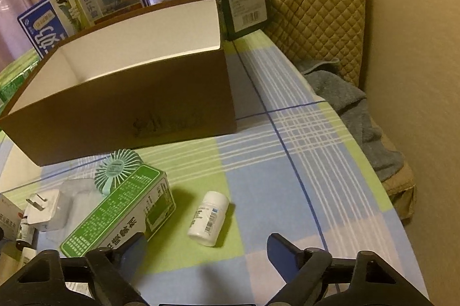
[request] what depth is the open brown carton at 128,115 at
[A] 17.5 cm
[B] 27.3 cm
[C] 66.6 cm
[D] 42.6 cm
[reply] B
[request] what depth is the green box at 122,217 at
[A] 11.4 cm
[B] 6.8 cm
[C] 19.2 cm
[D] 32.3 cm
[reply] C
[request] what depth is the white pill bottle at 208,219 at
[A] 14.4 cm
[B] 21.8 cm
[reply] B
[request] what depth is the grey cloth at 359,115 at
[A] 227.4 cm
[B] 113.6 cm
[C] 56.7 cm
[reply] C
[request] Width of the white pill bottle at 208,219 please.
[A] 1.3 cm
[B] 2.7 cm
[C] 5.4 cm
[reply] B
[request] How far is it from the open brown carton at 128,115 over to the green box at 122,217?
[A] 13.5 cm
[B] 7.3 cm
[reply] A
